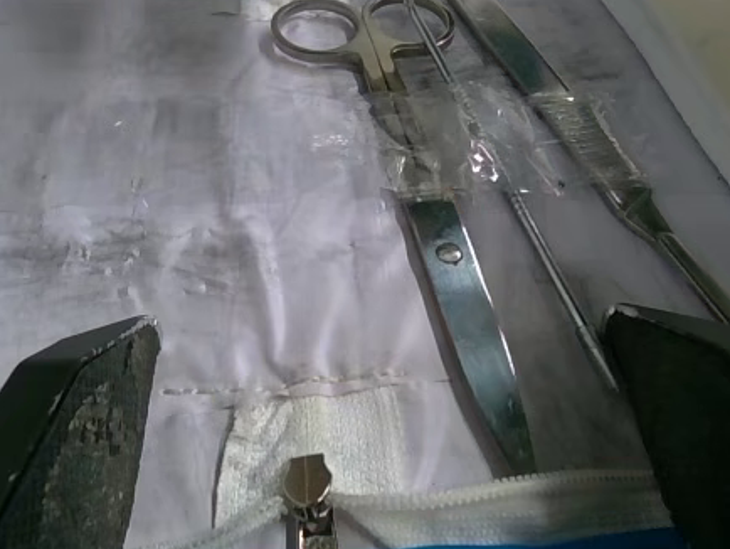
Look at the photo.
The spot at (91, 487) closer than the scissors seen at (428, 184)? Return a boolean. true
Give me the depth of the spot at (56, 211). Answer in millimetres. 118 millimetres
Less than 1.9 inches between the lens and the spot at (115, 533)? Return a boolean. false
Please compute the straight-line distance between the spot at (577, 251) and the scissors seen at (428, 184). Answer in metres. 0.029 metres
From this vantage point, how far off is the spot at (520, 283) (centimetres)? 11.1 centimetres
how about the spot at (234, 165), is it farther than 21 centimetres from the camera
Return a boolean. false
